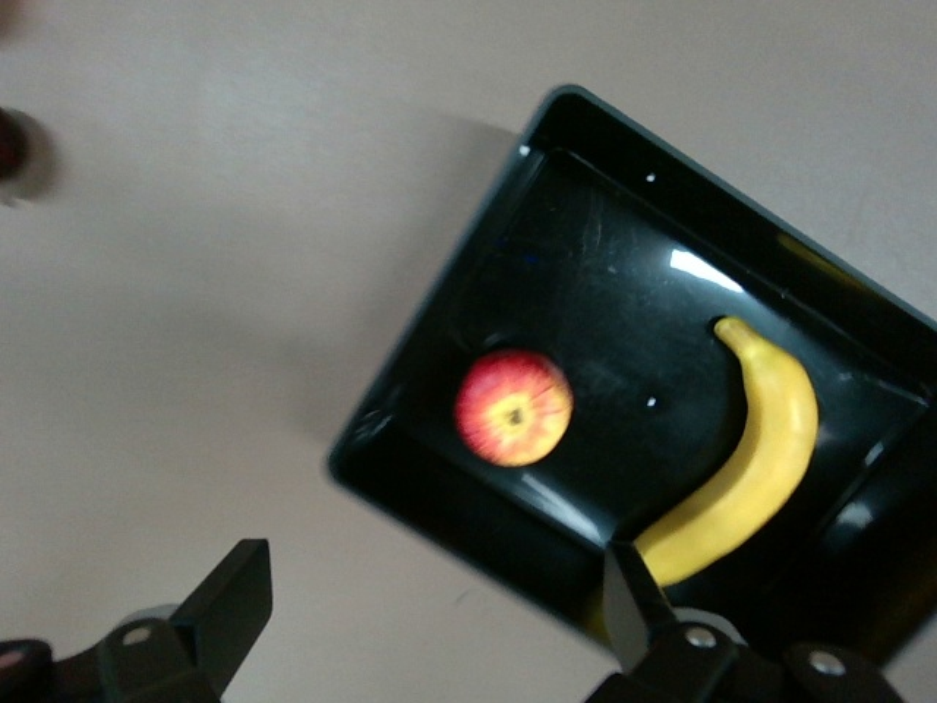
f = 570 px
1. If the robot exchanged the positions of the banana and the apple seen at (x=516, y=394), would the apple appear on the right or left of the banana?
Right.
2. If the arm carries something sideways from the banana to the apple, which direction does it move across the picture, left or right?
Left.
